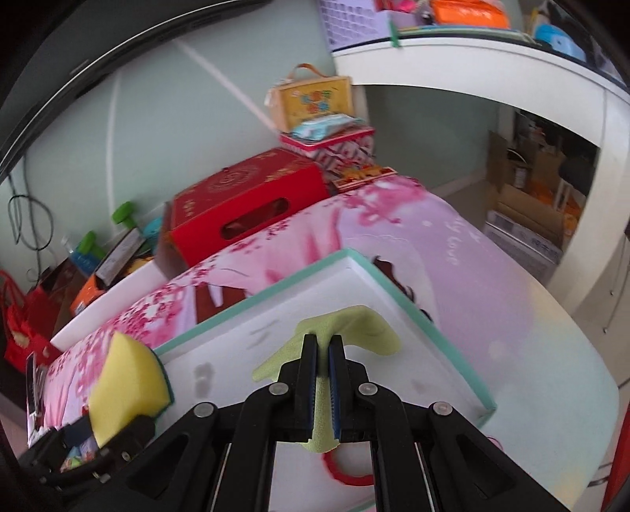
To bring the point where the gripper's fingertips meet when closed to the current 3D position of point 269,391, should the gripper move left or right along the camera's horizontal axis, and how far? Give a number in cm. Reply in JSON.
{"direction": "left", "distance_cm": 1.8}

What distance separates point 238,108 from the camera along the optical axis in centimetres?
50.6

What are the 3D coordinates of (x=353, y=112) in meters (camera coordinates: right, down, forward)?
(0.096, -0.457, 0.551)

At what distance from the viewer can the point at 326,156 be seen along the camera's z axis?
51.4 cm

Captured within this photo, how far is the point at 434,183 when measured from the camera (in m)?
1.021

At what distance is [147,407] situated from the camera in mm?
105

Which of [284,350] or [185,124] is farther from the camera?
[185,124]

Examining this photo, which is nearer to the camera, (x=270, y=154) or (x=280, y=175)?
(x=280, y=175)

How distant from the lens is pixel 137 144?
426 mm

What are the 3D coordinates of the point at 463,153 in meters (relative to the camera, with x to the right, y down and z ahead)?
(0.765, -0.659, 0.991)

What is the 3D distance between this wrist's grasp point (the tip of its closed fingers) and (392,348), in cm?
6.3

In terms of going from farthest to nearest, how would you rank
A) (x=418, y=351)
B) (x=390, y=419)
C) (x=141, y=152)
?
(x=141, y=152), (x=418, y=351), (x=390, y=419)

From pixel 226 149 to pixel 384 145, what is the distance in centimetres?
56.1

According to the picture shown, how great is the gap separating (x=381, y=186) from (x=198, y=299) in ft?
1.179

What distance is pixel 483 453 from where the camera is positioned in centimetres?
4.2

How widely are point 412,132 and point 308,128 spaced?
22.83 inches

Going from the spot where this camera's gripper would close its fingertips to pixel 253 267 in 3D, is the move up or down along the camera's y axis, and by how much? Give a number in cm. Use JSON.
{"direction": "up", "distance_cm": 5.1}

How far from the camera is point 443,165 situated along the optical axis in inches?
38.54

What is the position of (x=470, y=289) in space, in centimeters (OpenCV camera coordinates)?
(16.9, 1.3, 23.3)

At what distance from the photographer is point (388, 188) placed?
15.67 inches

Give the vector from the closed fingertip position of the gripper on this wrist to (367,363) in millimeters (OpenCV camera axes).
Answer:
(44, 42, 79)

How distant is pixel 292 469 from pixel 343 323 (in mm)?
141

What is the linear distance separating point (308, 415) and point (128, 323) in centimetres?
40.4

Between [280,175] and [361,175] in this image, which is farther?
[361,175]

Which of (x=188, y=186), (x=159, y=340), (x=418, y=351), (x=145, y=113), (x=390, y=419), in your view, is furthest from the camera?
(x=188, y=186)

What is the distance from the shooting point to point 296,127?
1.664ft

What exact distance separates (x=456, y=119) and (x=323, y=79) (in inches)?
31.16
